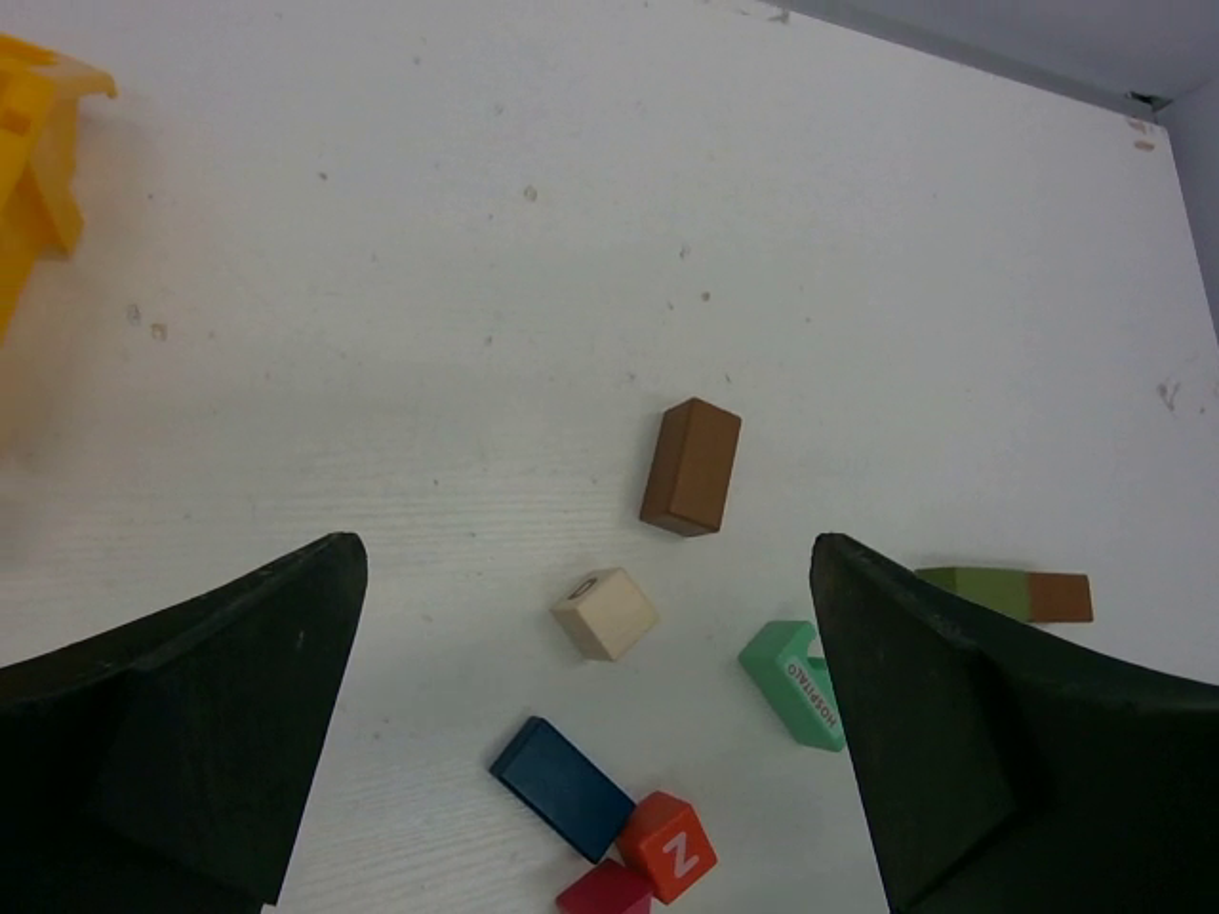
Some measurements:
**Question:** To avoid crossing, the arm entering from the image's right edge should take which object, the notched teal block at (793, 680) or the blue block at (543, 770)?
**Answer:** The notched teal block

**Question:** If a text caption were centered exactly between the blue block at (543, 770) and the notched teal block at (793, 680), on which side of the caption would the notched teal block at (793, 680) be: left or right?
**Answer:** Right

